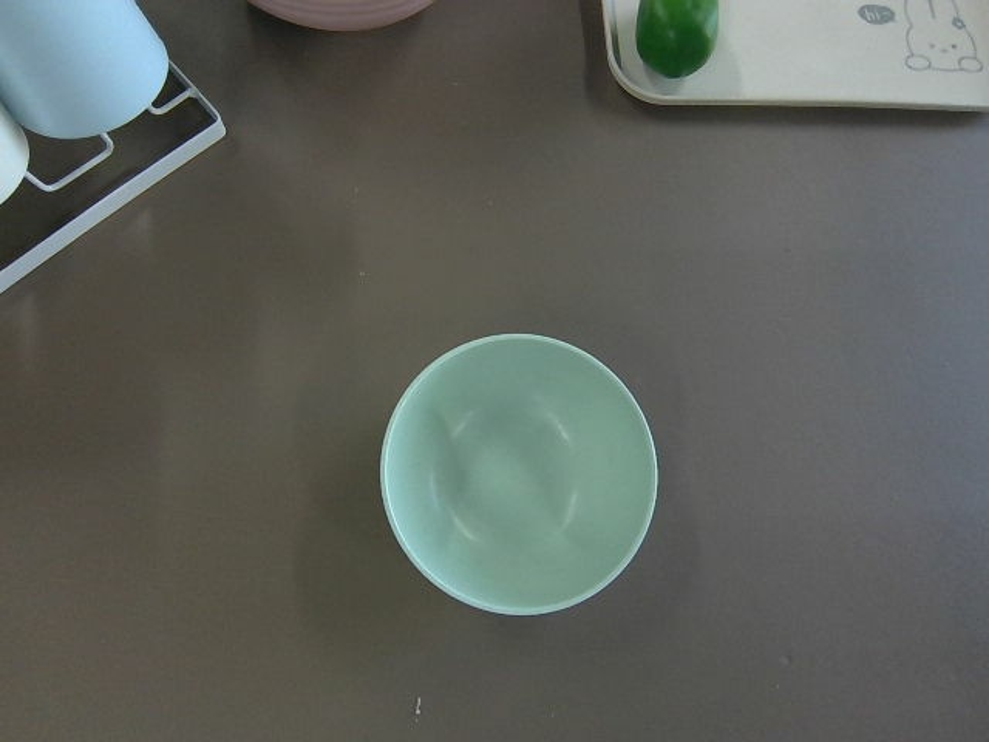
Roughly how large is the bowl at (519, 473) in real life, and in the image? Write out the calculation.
True span ≈ 13.5 cm
Edges: (519, 334), (519, 616)
Apparent span = 616 - 334 = 282 px
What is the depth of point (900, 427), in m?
0.436
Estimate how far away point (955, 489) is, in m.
0.432
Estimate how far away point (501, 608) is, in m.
0.329
